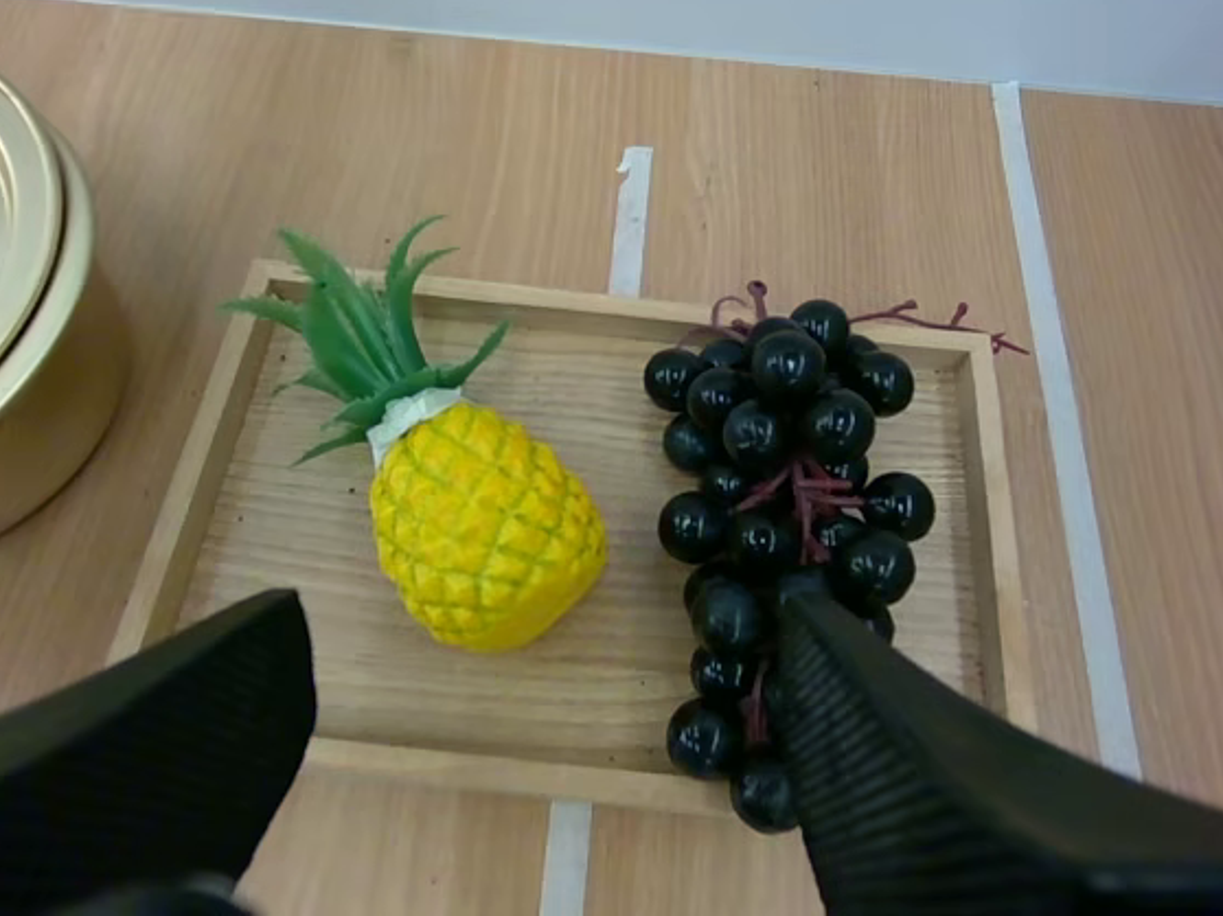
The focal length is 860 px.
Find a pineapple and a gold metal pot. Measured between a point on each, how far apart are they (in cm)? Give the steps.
Pineapple: at (492, 533), depth: about 21.3 cm
Gold metal pot: at (29, 378), depth: about 22.5 cm
Gap in the image plane: about 13.2 cm
Depth gap = 22.5 - 21.3 = 1.2 cm
Total distance = sqrt(gap in the image plane^2 + depth gap^2) = sqrt(13.2^2 + 1.2^2) = 13.3 cm
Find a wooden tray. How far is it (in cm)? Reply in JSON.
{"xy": [559, 719], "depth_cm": 24.7}
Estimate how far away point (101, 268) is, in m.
0.318
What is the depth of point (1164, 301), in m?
0.335
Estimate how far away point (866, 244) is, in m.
0.341
